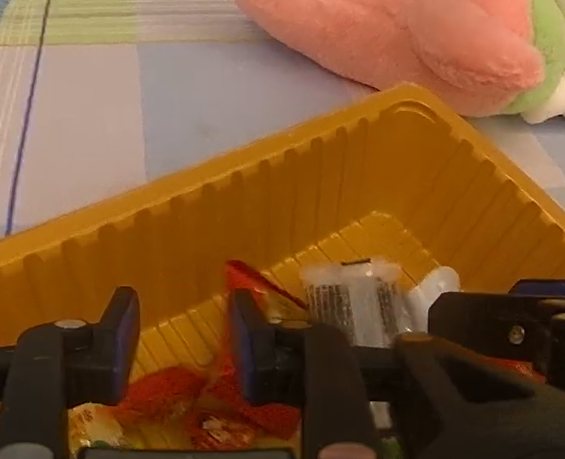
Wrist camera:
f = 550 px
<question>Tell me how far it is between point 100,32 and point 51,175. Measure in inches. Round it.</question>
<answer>6 in</answer>
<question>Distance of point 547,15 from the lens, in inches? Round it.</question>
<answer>13 in</answer>
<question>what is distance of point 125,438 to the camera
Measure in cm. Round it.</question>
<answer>21 cm</answer>
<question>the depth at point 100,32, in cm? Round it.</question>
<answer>39 cm</answer>
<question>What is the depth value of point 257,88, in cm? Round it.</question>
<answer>37 cm</answer>
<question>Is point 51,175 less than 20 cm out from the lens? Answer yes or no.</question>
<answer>no</answer>
